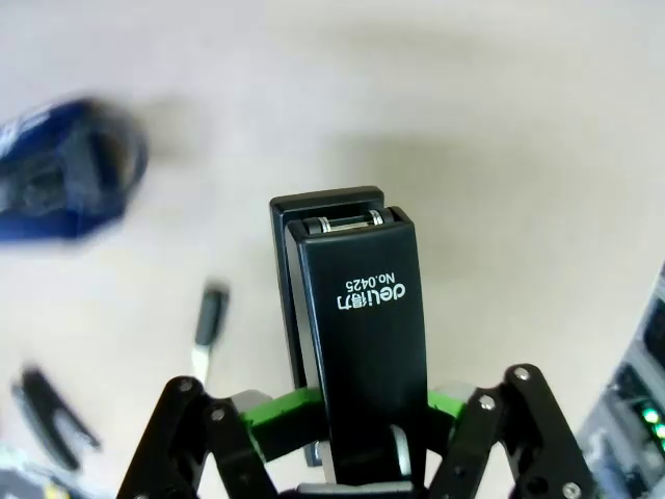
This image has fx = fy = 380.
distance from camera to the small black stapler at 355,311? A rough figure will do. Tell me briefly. The small black stapler at 355,311 appears at a camera distance of 10 cm.
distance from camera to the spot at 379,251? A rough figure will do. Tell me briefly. The spot at 379,251 appears at a camera distance of 10 cm.
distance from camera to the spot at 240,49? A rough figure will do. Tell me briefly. The spot at 240,49 appears at a camera distance of 16 cm.
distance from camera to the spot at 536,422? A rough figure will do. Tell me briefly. The spot at 536,422 appears at a camera distance of 8 cm.
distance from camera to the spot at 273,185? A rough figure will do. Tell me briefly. The spot at 273,185 appears at a camera distance of 19 cm.
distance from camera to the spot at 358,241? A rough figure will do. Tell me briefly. The spot at 358,241 appears at a camera distance of 10 cm.
